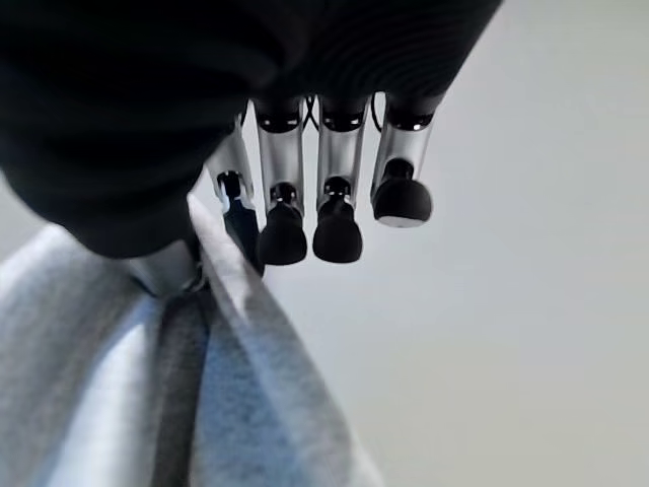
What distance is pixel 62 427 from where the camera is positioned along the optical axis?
0.084 meters

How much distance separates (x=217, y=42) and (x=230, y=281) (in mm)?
64

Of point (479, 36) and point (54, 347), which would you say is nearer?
point (479, 36)

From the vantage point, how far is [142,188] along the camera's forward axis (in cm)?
6.6

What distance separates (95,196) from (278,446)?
0.229 feet

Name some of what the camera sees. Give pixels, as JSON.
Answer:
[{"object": "cloth", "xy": [153, 386]}]

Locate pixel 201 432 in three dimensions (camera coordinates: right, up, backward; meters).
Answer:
(-0.028, -0.045, -0.084)

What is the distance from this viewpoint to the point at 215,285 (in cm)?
10.0

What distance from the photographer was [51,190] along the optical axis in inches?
2.41

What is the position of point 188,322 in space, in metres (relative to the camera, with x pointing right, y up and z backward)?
(-0.038, -0.020, -0.099)

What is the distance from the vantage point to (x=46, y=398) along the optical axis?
0.087m

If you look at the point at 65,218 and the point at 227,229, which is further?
the point at 227,229

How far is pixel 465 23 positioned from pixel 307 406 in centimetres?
9.0

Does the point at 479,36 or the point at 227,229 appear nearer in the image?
the point at 479,36

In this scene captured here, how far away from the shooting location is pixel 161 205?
0.074 m

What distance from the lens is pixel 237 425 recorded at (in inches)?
3.23

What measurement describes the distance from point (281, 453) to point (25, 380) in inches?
2.89

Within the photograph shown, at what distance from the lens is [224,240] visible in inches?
4.04
